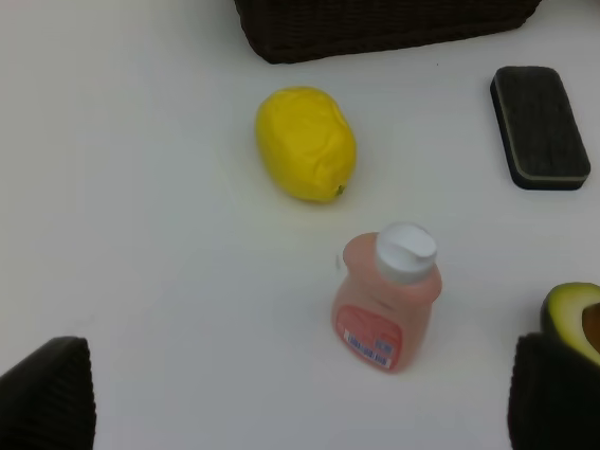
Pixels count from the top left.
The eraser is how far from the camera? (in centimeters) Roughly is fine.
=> It's 46 cm away.
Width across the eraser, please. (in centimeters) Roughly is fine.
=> My estimate is 5 cm.
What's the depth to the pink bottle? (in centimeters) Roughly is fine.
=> Around 33 cm.
